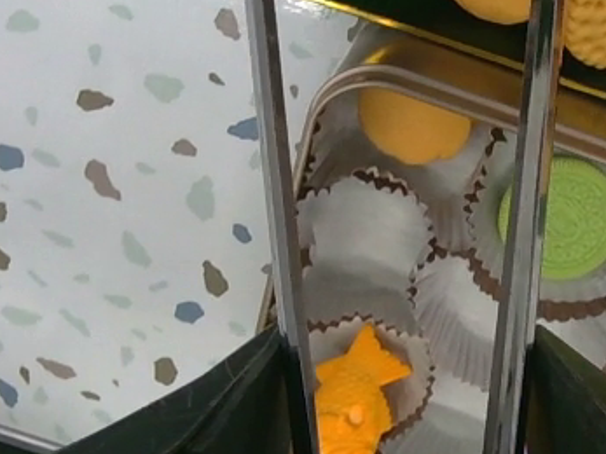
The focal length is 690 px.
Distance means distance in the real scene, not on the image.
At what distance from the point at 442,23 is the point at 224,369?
0.456 ft

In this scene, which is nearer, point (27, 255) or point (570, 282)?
point (570, 282)

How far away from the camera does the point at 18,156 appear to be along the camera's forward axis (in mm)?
307

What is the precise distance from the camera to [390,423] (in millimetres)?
291

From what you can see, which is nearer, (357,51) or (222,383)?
(222,383)

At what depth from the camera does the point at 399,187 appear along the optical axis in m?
0.240

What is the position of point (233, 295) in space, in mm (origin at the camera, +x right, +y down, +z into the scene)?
(-30, 31, 318)

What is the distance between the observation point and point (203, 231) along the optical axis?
30.3 cm

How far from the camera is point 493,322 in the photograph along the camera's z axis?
26.3cm

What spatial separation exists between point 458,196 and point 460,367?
0.077m

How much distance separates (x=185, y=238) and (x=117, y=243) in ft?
0.109

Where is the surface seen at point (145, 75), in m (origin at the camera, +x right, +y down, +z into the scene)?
(-0.057, -0.056, 0.270)

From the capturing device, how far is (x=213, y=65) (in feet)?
0.853

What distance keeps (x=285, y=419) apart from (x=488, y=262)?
132mm

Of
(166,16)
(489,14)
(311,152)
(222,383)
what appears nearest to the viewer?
(222,383)

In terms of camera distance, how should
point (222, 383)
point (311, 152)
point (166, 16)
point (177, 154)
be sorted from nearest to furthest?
1. point (222, 383)
2. point (311, 152)
3. point (166, 16)
4. point (177, 154)

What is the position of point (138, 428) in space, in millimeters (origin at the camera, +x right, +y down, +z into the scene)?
(-21, 26, 92)

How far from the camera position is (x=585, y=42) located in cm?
19.4

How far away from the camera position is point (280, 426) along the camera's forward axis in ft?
0.422

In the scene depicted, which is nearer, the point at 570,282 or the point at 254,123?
the point at 570,282

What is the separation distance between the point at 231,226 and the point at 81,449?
214 millimetres

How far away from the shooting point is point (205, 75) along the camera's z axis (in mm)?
263

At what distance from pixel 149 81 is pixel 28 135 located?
2.47 inches
